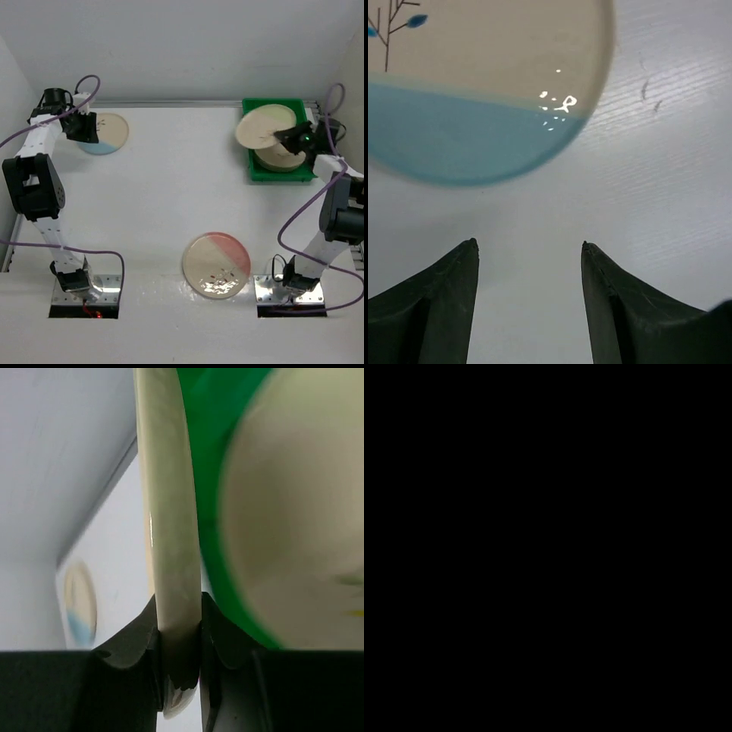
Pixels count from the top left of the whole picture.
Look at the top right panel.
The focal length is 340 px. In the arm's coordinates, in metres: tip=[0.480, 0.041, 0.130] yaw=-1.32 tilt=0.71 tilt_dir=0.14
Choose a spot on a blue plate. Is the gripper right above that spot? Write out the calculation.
Blue plate: at (440, 86)
Going straight down, the gripper lands at: (524, 207)
Error right in the picture ≈ -0.054 m
Error up in the picture ≈ 0.086 m
Picture right, in the arm's axes = (cos(yaw), sin(yaw)) = (cos(-1.32), sin(-1.32)) = (0.248, -0.969)
Picture up, in the arm's axes = (-sin(yaw), cos(yaw)) = (0.969, 0.248)
Move = error right · picture right + error up · picture up = -0.054 · (0.248, -0.969) + 0.086 · (0.969, 0.248) = (0.070, 0.074) m
New position = tip + move = (0.480, 0.041) + (0.070, 0.074) = (0.550, 0.115) m
Length of the move = √(0.070² + 0.074²) = 0.102 m
Lined up (within 0.02 m)? 0.102 ≥ 0.02, so no
